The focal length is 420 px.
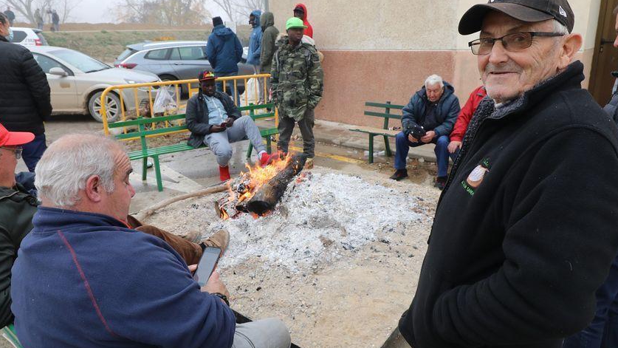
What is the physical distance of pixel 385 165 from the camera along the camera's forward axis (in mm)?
6356

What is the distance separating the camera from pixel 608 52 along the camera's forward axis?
5.60 metres

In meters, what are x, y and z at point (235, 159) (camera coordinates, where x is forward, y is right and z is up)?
(6.88, -1.22, 0.24)

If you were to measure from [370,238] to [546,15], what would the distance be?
107 inches

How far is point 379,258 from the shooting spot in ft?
11.2

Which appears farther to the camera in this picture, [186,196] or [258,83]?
[258,83]

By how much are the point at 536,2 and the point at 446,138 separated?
4391 millimetres

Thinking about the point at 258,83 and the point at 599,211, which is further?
the point at 258,83

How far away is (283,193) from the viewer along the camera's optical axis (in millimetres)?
4300

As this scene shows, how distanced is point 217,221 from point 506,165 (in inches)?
133

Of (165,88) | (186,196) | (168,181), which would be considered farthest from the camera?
(165,88)

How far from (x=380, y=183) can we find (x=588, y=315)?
12.3 feet

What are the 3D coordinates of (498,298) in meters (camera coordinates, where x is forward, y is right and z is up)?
(1.11, 0.49, -0.32)

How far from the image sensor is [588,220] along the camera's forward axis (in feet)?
3.33

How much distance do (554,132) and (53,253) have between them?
1.59m

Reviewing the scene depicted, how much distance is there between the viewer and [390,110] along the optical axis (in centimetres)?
752

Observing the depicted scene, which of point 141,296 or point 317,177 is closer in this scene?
point 141,296

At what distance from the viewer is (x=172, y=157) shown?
276 inches

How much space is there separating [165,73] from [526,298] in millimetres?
12320

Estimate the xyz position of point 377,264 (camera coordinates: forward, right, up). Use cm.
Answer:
(333, 53, -71)

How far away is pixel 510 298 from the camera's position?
3.56 ft

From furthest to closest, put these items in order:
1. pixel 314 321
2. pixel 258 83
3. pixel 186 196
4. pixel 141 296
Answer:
1. pixel 258 83
2. pixel 186 196
3. pixel 314 321
4. pixel 141 296

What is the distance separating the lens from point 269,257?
3.45 meters
